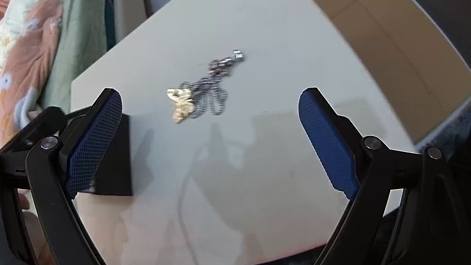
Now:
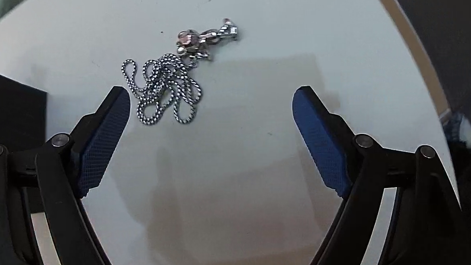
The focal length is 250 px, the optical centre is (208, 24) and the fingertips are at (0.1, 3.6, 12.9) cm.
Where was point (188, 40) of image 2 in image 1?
[214, 65]
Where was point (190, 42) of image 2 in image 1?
[215, 66]
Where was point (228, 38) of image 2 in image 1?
[237, 60]
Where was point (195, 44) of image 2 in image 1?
[218, 67]
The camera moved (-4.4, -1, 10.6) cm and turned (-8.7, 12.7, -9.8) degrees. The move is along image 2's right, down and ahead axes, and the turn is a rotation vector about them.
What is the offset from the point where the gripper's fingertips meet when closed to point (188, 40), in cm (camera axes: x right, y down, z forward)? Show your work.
In image 1: (214, 65)
Lens distortion: small
With the camera's turn undone = (214, 65) rotated by (8.7, -12.7, 9.8) degrees = (154, 23)
Disparity in x = 154 - 188 = -34 px
Pixels from centre = 154 - 208 = -54 px
Depth = (focal length * move right - pixels from centre * move ahead) / disparity = (250 * (-4.4) - (-54) * 10.6) / (-34) = (-1100 - (-572.4)) / (-34) = -527.6 / (-34) = 15.5 cm
Right of the camera = (x - centre x) * depth / focal length = (188 - 208) * 15.5 / 250 = -1.2 cm
Down from the camera = (y - centre y) * depth / focal length = (40 - 24) * 15.5 / 250 = 1.0 cm
Offset = (right, down, depth) - fingertips = (-1.2, 1.0, 15.5) - (0.1, 3.6, 12.9) = (-1.3, -2.6, 2.6) cm
Would the fingertips close on that exact spot? no
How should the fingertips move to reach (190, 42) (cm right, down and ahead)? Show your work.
In image 1: (215, 66)
Lens distortion: small
With the camera's turn undone = (215, 66) rotated by (8.7, -12.7, 9.8) degrees = (155, 24)
Disparity in x = 155 - 190 = -35 px
Pixels from centre = 155 - 208 = -53 px
Depth = (focal length * move right - pixels from centre * move ahead) / disparity = (250 * (-4.4) - (-53) * 10.6) / (-35) = (-1100 - (-561.8)) / (-35) = -538.2 / (-35) = 15.4 cm
Right of the camera = (x - centre x) * depth / focal length = (190 - 208) * 15.4 / 250 = -1.1 cm
Down from the camera = (y - centre y) * depth / focal length = (42 - 24) * 15.4 / 250 = 1.1 cm
Offset = (right, down, depth) - fingertips = (-1.1, 1.1, 15.4) - (0.1, 3.6, 12.9) = (-1.2, -2.5, 2.5) cm
Would the fingertips close on that exact spot? no
